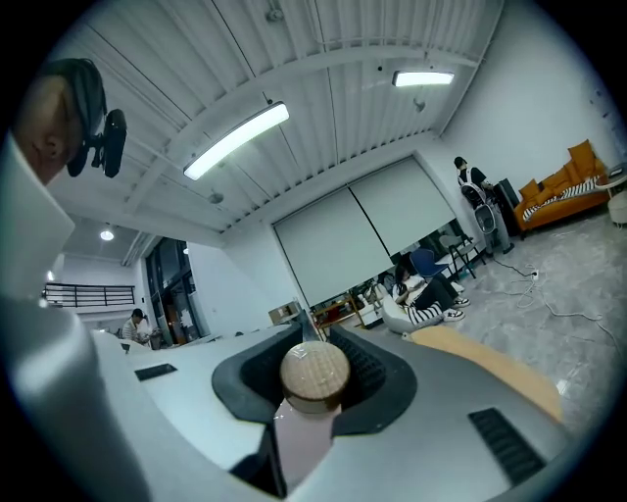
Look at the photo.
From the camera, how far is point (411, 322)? approximately 145.2 cm
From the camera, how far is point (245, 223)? approximately 285.8 cm
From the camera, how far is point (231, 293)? approximately 278.2 cm
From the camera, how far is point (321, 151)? approximately 215.3 cm
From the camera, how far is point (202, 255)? approximately 306.2 cm
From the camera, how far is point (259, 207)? approximately 281.9 cm
